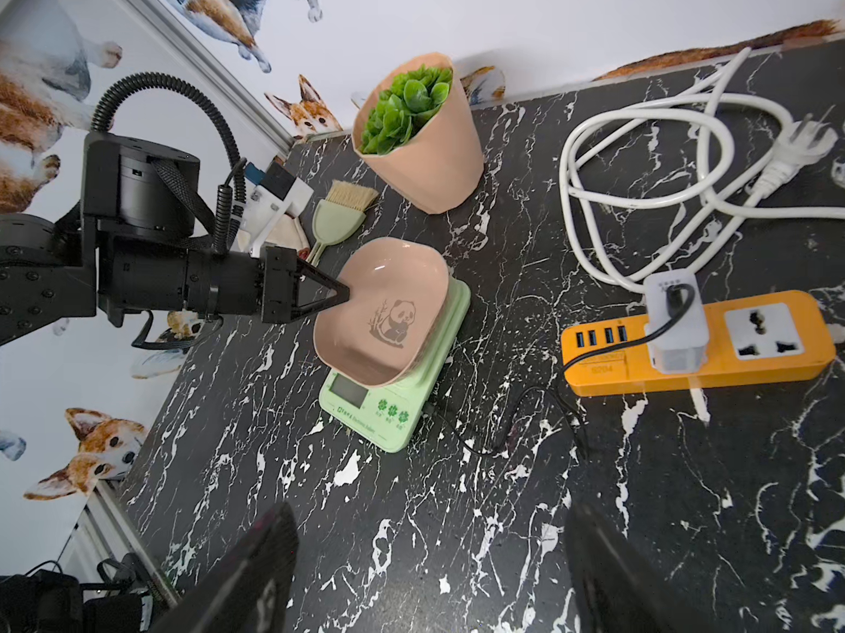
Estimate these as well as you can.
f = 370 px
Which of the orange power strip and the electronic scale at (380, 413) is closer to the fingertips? The orange power strip
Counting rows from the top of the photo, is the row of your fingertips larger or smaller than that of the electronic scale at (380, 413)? Larger
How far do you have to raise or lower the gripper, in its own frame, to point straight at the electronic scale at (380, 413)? Down by 16.5 cm
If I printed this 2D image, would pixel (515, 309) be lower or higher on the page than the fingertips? Higher
